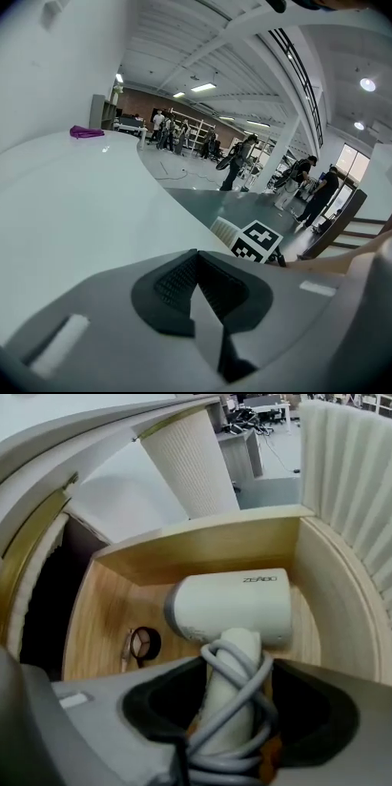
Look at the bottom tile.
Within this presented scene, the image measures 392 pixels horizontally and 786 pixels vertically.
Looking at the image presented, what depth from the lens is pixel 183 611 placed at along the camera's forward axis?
0.382ft

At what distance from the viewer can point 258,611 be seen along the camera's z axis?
0.089 meters

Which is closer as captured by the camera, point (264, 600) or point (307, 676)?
point (307, 676)

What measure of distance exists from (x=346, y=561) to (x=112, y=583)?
0.286 meters

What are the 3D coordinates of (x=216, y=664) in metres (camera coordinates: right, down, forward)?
(0.011, 0.046, 0.084)

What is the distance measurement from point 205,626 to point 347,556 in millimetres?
111

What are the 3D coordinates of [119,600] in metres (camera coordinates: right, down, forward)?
(-0.127, 0.017, 0.240)

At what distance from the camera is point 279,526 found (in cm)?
9.7

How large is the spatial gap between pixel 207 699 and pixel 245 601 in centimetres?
7.0

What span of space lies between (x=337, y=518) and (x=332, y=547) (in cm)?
2.1

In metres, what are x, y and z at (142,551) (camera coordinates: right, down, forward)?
(-0.065, -0.044, 0.173)

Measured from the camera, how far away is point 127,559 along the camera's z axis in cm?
19.6

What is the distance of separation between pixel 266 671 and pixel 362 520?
10.5 cm

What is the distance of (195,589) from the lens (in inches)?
4.44

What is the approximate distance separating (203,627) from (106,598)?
185 millimetres

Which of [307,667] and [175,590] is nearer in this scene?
[307,667]

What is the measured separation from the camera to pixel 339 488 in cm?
4.4

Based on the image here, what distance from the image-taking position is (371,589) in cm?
4.1

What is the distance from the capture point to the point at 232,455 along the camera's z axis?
1029 mm

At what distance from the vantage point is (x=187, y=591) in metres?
0.115

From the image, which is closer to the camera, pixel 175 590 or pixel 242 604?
pixel 242 604
